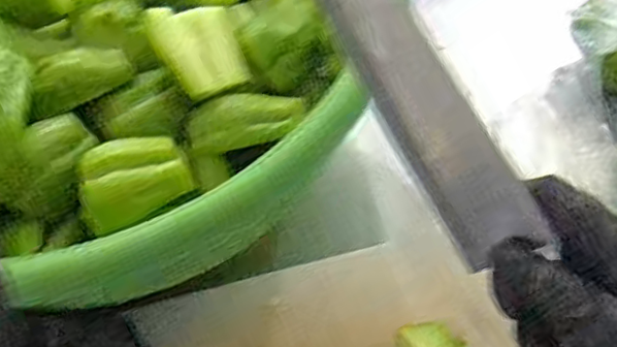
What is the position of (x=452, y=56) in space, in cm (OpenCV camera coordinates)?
(18.5, -15.1, 82.9)

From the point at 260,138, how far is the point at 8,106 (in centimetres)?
14.9

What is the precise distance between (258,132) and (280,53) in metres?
0.061

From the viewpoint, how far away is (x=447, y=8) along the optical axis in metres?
0.836

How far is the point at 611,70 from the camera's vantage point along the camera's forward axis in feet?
2.061

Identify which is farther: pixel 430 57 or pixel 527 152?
pixel 527 152

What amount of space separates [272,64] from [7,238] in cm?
20.2

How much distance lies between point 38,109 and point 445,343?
1.027 feet

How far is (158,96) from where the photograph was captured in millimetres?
429

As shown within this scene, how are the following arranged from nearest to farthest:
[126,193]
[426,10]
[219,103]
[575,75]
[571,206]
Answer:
[571,206] → [126,193] → [219,103] → [575,75] → [426,10]

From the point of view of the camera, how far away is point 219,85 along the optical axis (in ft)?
1.400

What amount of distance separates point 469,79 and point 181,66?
1.604 feet

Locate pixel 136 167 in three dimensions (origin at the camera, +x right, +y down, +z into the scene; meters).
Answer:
(-0.104, -0.003, 0.391)

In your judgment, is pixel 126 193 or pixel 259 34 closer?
pixel 126 193

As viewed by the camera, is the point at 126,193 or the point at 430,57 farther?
the point at 126,193

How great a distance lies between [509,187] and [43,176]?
0.278 metres

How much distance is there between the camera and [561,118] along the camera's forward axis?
564 millimetres

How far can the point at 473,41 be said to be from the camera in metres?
0.817

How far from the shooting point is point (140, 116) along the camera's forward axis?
0.425 meters

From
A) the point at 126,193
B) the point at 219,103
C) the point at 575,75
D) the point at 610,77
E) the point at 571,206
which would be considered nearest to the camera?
the point at 571,206

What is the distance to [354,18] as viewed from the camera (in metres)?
0.281

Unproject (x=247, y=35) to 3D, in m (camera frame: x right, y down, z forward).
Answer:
(-0.042, -0.094, 0.441)

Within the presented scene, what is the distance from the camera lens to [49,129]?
0.399 m
